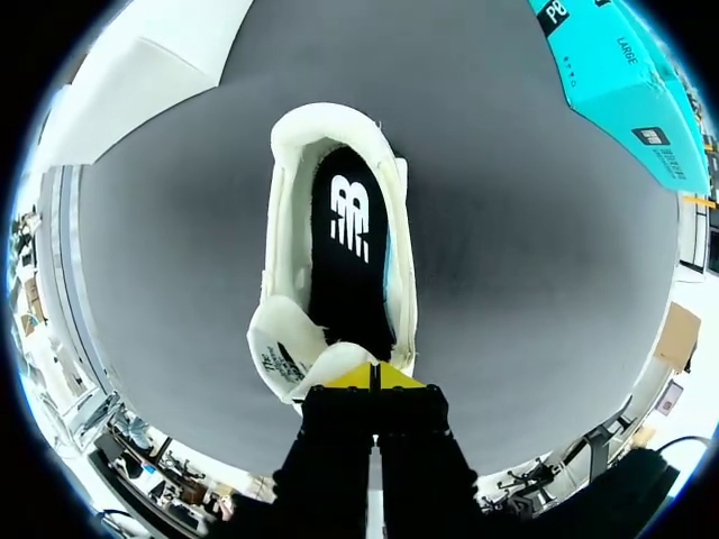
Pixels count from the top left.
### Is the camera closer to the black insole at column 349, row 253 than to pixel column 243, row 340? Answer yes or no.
yes

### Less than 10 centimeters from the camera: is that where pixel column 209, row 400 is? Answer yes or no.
no

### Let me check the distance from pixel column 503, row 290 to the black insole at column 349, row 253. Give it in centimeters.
16.0

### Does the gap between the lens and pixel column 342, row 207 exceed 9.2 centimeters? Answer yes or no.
yes

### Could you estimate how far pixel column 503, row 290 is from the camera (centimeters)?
21.6

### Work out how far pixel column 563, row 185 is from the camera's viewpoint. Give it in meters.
0.185

